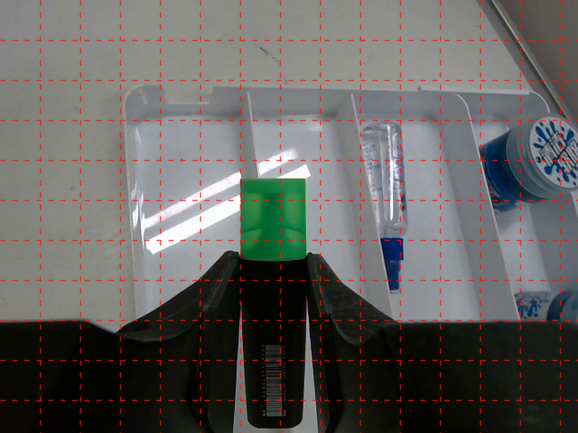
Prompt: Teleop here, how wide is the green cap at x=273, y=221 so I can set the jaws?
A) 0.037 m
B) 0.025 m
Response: B)

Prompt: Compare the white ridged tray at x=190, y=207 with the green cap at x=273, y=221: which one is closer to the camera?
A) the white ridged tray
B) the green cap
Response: B)

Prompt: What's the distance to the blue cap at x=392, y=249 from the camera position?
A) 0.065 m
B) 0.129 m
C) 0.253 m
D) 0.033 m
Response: C)

